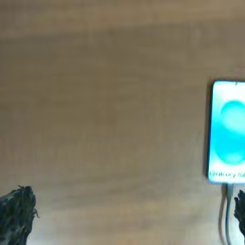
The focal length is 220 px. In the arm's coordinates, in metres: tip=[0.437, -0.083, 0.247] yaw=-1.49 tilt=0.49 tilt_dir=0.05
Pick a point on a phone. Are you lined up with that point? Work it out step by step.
Phone: pixel (234, 133)
Where the gripper would land: (135, 149)
Error right in the picture ≈ 0.156 m
Error up in the picture ≈ 0.029 m
Picture right, in the arm's axes = (cos(yaw), sin(yaw)) = (cos(-1.49), sin(-1.49)) = (0.081, -0.997)
Picture up, in the arm's axes = (-sin(yaw), cos(yaw)) = (0.997, 0.081)
Move = error right × picture right + error up × picture up = 0.156 × (0.081, -0.997) + 0.029 × (0.997, 0.081) = (0.042, -0.153) m
New position = tip + move = (0.437, -0.083) + (0.042, -0.153) = (0.479, -0.236) m
Length of the move = √(0.042² + (-0.153)²) = 0.159 m
Lined up (within 0.02 m)? 0.159 ≥ 0.02, so no
